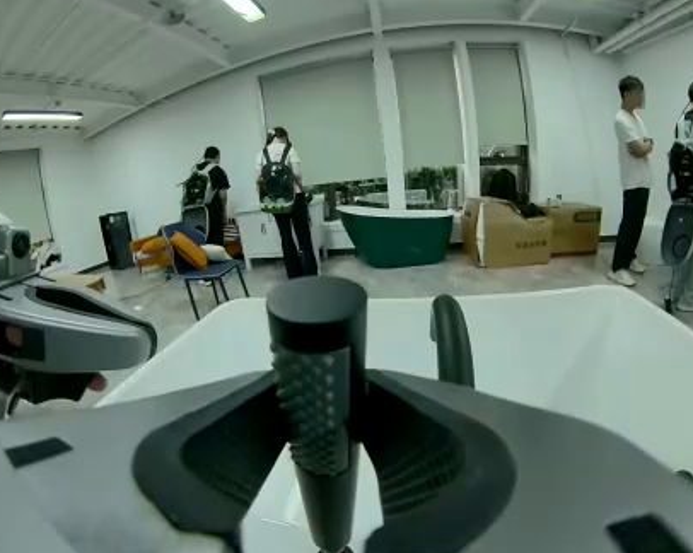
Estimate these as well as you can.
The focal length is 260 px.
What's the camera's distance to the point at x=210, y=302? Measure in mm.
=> 2250 millimetres, roughly.
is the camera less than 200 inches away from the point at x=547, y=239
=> yes
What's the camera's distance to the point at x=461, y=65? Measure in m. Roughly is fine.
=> It's about 2.22 metres away.
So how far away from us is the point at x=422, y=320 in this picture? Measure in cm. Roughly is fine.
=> I'd say 77 centimetres.
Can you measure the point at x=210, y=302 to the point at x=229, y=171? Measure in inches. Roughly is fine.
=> Around 73 inches, point to point.
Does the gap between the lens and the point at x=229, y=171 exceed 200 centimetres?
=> yes
